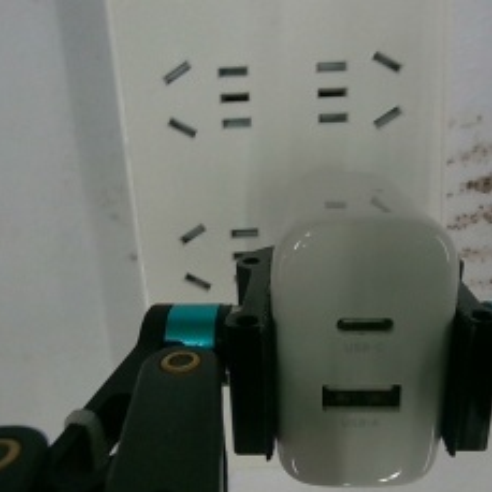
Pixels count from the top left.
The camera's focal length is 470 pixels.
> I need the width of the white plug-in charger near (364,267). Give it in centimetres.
About 2.9 centimetres
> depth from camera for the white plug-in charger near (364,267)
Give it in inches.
About 3.0 inches
